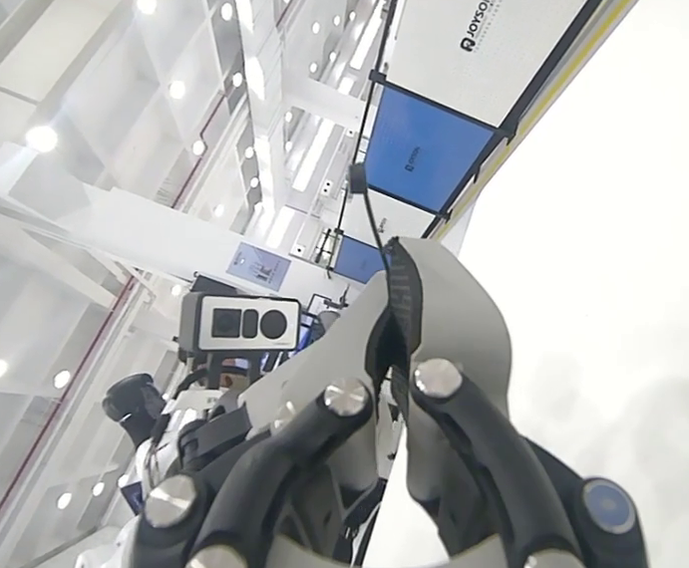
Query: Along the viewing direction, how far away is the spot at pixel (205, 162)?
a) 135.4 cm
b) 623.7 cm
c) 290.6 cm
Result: b)
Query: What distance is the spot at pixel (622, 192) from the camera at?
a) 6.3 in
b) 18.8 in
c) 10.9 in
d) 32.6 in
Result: c)
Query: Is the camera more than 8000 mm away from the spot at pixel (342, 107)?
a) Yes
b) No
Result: b)
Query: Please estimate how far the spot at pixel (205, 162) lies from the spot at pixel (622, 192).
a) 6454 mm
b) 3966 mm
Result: a)
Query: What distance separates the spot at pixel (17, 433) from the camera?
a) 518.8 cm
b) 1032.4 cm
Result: a)
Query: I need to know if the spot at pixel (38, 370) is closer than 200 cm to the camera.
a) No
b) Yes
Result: a)
